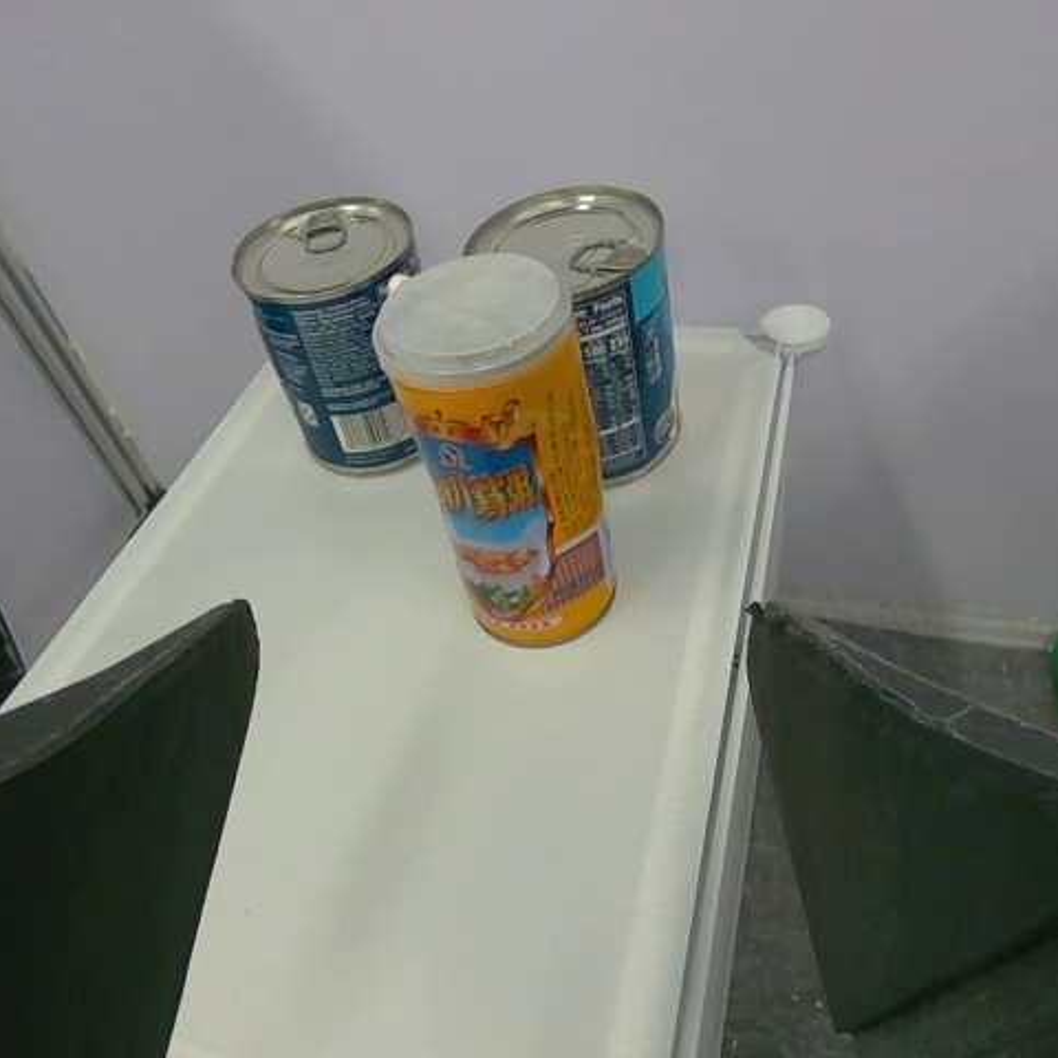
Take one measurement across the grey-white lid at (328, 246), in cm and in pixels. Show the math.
Physical span ≈ 8.4 cm
Endpoints: (234, 278), (408, 220)
Span in the image = √((408 - 234)² + (278 - 220)²) = 183 px
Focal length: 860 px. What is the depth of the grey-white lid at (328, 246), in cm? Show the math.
Distance = focal length × physical span / span in the image = 860 × 8.4 / 183 = 39.5 cm
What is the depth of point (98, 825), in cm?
9.5
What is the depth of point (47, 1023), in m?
0.086
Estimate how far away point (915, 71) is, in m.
0.415
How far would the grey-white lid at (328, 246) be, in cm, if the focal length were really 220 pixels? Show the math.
Distance = focal length × physical span / span in the image = 220 × 8.4 / 183 = 10.1 cm
